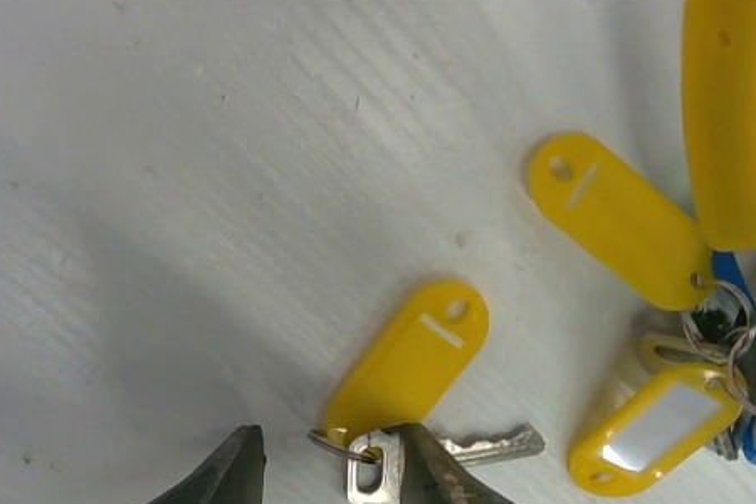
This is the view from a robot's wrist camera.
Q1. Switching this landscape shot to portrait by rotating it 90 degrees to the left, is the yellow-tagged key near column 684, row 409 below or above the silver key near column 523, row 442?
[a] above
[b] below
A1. a

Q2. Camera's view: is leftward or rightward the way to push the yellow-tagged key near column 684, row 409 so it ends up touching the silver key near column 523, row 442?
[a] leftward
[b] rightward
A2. a

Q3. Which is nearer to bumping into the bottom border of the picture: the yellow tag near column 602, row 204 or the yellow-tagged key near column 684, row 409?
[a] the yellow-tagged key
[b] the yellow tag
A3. a

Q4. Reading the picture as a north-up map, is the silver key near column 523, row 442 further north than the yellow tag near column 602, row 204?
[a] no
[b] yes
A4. a

